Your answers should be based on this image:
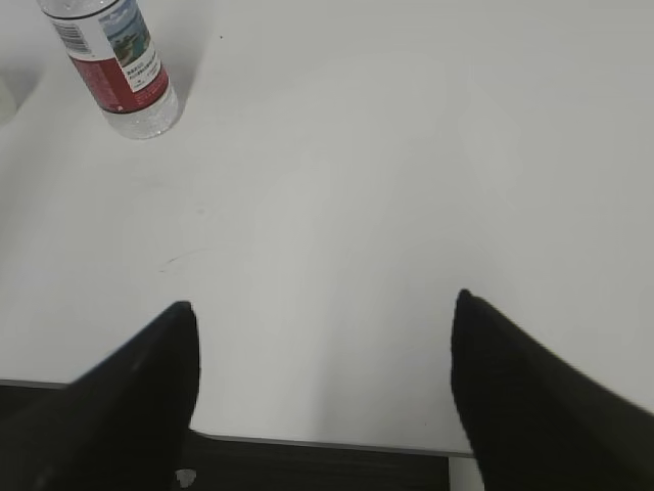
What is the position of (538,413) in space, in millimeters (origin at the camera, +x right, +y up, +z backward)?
(32, -29, -78)

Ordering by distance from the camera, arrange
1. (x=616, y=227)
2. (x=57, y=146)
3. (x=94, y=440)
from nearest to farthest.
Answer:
(x=94, y=440) < (x=616, y=227) < (x=57, y=146)

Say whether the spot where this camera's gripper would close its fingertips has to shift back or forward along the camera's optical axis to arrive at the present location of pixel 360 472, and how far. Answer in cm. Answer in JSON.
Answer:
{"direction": "forward", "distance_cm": 18.9}

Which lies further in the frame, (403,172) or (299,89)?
(299,89)

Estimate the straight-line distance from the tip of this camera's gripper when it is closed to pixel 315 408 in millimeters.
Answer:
220

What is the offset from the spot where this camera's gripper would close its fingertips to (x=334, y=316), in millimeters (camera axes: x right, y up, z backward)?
(5, -38, -234)

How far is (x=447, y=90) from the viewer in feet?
1.551

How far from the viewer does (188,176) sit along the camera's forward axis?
434mm

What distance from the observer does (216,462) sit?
31.6 centimetres

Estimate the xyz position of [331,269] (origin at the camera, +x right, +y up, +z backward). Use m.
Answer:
(0.002, -0.032, -0.376)

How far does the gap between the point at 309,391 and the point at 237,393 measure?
0.047 meters

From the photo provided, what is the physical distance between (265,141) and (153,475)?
379 millimetres

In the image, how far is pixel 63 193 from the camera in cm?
43.0

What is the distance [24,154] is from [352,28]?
34.2 centimetres

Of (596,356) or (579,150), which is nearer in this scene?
(596,356)

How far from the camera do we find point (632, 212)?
38.8 cm

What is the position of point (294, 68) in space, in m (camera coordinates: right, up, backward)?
(-0.035, 0.160, -0.504)

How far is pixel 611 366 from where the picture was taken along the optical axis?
0.326 m

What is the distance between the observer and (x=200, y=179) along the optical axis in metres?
0.431

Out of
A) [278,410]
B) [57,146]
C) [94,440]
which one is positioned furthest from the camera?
[57,146]

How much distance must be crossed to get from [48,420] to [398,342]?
0.288 metres

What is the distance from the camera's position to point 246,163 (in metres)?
0.438

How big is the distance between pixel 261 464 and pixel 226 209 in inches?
7.65

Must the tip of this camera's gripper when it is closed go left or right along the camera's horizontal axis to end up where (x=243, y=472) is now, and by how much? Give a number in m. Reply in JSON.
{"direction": "left", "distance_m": 0.052}

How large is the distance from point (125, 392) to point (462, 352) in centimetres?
7.0

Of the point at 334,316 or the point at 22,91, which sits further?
the point at 22,91

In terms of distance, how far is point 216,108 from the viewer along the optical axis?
1.569ft
